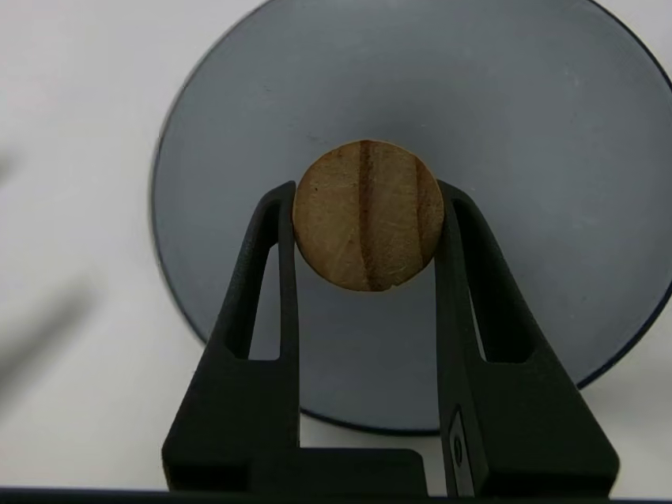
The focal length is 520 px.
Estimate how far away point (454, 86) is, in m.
0.257
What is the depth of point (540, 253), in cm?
21.4
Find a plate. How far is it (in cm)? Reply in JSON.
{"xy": [556, 117], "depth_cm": 23.7}
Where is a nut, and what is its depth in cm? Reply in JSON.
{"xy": [368, 216], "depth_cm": 12.0}
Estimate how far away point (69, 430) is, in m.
0.236
